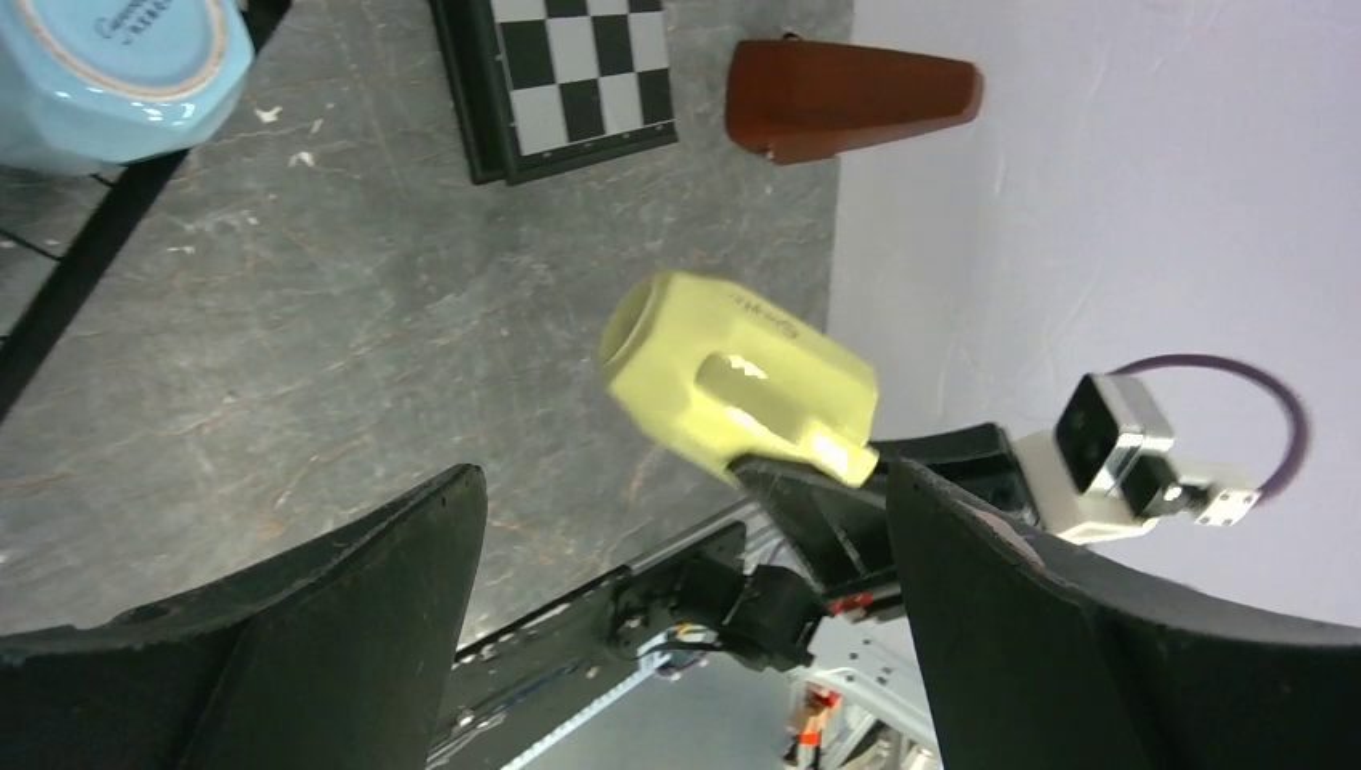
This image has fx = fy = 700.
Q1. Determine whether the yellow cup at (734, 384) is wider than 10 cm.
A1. no

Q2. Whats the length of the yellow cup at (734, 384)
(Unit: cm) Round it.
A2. 13 cm

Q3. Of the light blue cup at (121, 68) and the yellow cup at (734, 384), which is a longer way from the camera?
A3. the yellow cup

